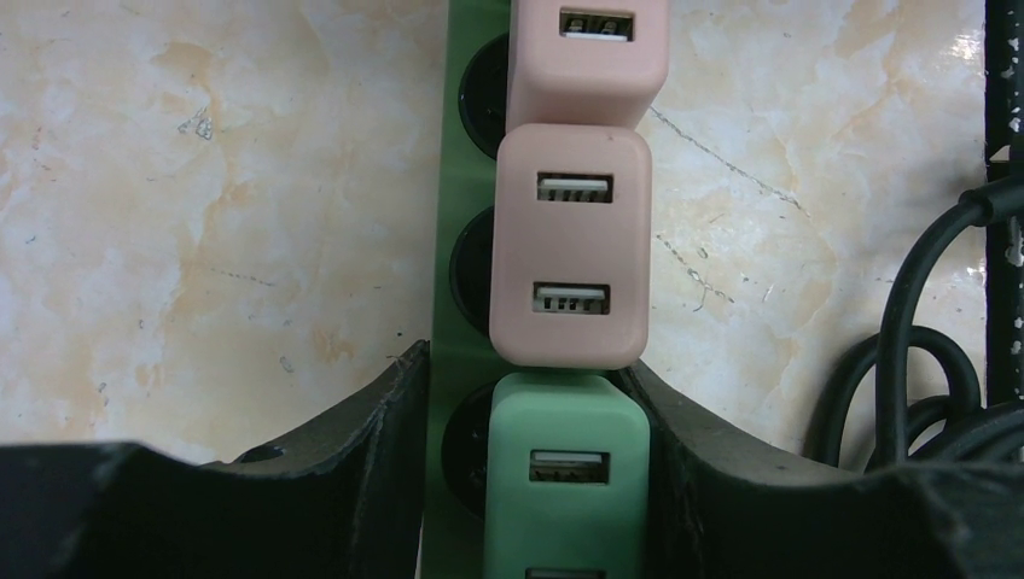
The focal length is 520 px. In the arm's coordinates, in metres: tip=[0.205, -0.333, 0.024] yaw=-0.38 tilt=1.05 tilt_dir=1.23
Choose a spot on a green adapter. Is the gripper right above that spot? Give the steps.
Green adapter: at (570, 431)
Where the gripper would land: (520, 357)
Error right in the image ≈ 0.012 m
Error up in the image ≈ -0.016 m
Image right, in the arm's axes = (cos(yaw), sin(yaw)) = (cos(-0.38), sin(-0.38)) = (0.929, -0.371)
Image up, in the arm's axes = (-sin(yaw), cos(yaw)) = (0.371, 0.929)
Move = error right * image right + error up * image up = 0.012 * (0.929, -0.371) + (-0.016) * (0.371, 0.929) = (0.005, -0.019) m
Target = tip + move = (0.205, -0.333) + (0.005, -0.019) = (0.210, -0.352) m
Distance to move = sqrt(0.005^2 + (-0.019)^2) = 0.01965 m
Lined up (within 0.02 m)? 0.01965 < 0.02, so yes
